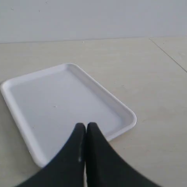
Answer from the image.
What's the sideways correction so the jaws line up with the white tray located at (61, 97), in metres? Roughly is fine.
0.05 m to the left

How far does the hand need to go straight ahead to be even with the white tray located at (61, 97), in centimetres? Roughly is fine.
27 cm

